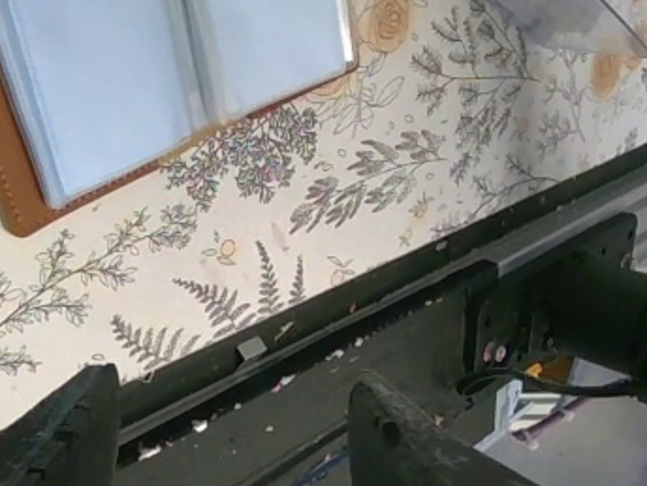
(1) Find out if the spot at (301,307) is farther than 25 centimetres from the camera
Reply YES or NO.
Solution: YES
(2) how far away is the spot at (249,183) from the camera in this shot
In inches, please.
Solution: Around 12.6 inches.
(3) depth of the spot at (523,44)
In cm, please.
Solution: Estimated at 44.8 centimetres.
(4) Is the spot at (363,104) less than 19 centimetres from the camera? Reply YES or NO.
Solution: NO
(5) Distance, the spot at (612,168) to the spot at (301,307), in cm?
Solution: Around 30.6 centimetres, point to point.
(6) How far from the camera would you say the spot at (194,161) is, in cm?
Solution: Somewhere near 29.7 centimetres.
